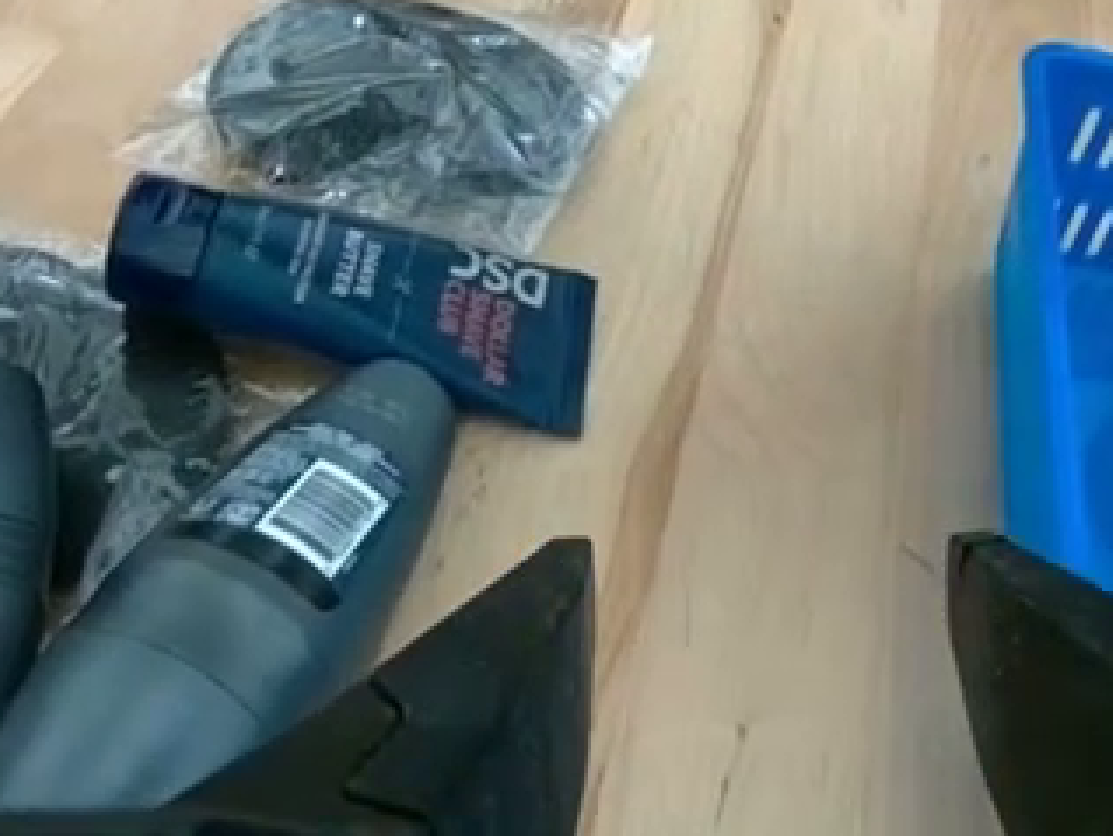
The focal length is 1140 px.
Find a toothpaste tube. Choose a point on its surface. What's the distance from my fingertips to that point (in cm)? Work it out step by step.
Where the fingertips would meet: at (774, 579), depth ≈ 10.9 cm
Toothpaste tube: at (292, 274), depth ≈ 23.5 cm
Ahead = object depth - fingertip depth = 23.5 - 10.9 = 12.6 cm
Right of the fingertips ≈ -8.7 cm
Down from the fingertips ≈ -4.2 cm
Straight-line distance = √(ahead² + right² + down²) = √(12.6² + (-8.7)² + (-4.2)²) = 15.9 cm
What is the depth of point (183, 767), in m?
0.168
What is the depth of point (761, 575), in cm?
23.5
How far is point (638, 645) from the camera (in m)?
0.223
